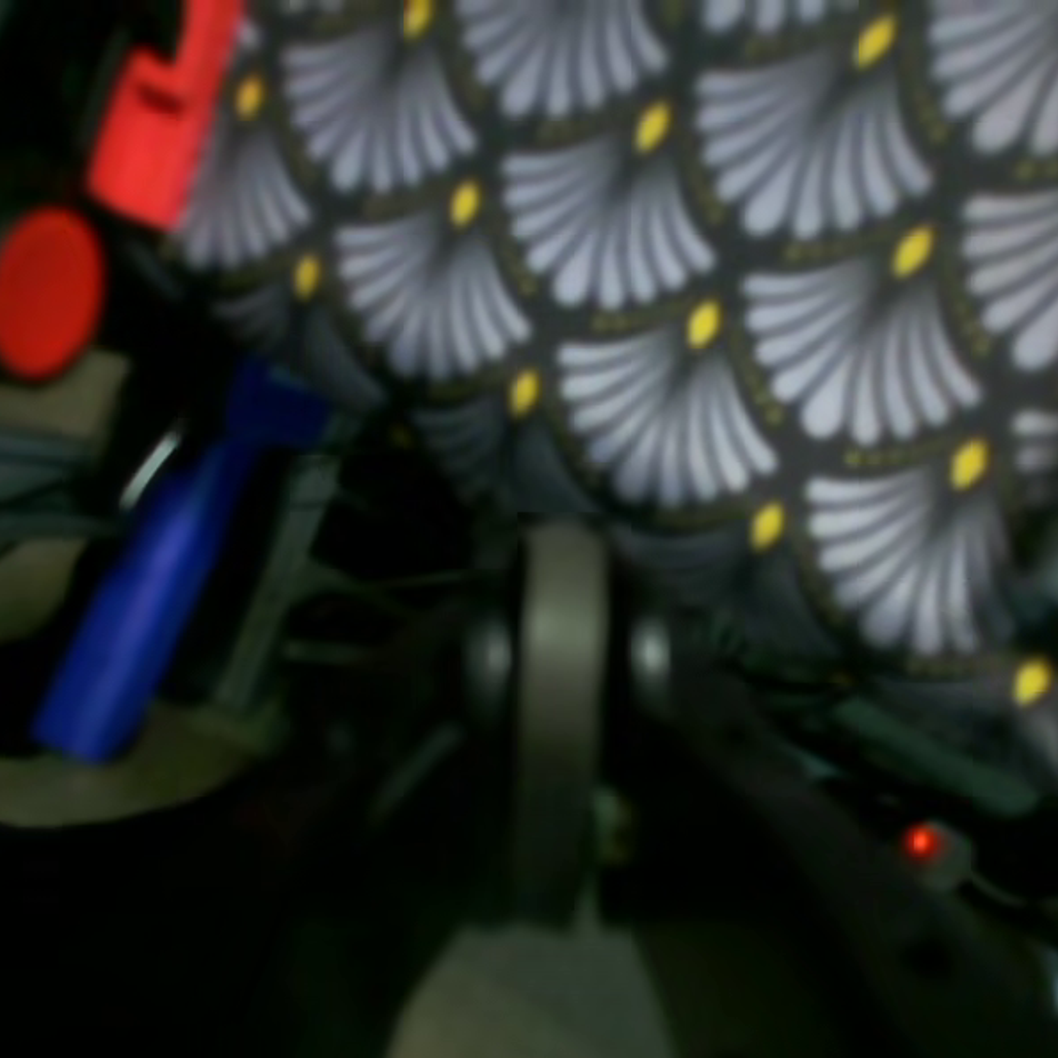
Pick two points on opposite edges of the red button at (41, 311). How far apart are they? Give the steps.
Physical span ≈ 2.3 cm
Edges: (41, 207), (41, 381)
Apparent span = 381 − 207 = 174 px
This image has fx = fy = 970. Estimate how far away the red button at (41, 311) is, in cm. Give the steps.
Depth = focal length × physical span / apparent span = 970 × 2.3 / 174 = 12.8 cm
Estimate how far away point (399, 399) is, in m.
0.150
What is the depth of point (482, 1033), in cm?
95.1
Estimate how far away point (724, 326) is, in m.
0.133
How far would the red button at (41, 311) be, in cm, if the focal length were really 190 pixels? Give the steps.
Depth = focal length × physical span / apparent span = 190 × 2.3 / 174 = 2.5 cm
